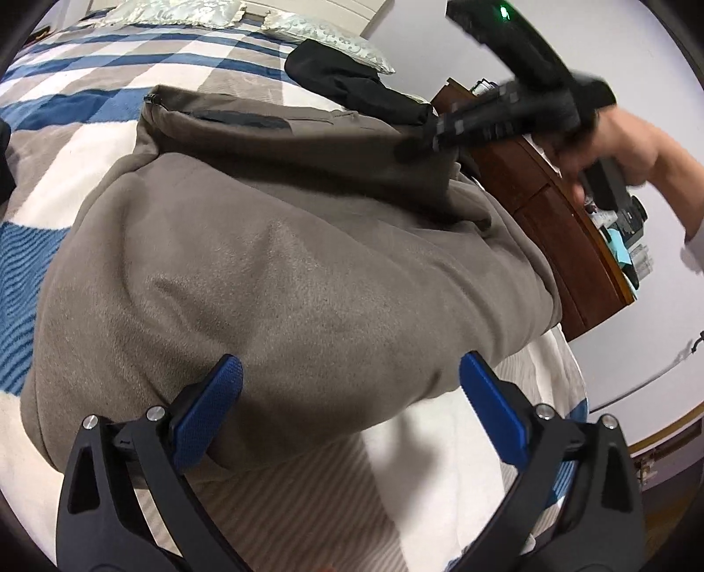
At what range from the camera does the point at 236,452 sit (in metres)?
0.102

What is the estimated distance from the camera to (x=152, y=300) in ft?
0.334

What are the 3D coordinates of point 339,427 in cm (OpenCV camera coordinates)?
(-0.5, 7.3, 12.8)

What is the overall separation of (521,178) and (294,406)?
114.0 centimetres

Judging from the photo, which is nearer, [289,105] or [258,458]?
[258,458]

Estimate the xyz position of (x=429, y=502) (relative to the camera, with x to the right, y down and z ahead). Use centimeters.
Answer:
(6.2, 16.8, 15.3)

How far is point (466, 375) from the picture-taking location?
0.343 ft

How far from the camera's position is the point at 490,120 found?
0.429 ft

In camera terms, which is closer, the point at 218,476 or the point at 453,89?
the point at 218,476

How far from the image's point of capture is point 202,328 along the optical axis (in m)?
0.110

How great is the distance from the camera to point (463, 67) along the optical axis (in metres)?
1.448

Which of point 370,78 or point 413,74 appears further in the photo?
point 413,74

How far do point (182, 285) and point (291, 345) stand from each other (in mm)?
60

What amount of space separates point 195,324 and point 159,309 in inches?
0.75

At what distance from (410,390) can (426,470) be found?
3.36 inches

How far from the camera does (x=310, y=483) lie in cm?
13.1

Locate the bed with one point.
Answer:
(88, 66)

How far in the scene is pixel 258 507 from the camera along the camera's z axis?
10.7 centimetres

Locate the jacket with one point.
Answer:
(282, 264)
